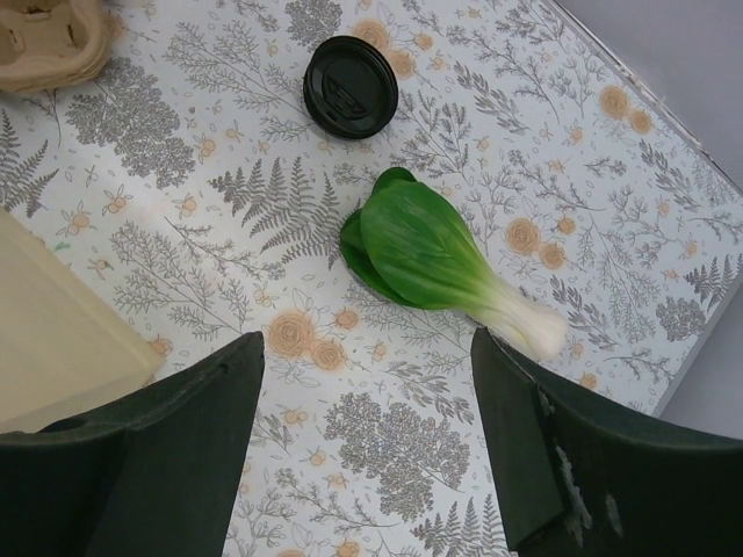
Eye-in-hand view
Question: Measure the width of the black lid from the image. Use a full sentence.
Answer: The width of the black lid is 9.2cm.

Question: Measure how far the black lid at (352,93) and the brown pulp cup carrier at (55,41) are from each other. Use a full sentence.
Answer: The distance of the black lid at (352,93) from the brown pulp cup carrier at (55,41) is about 26.1cm.

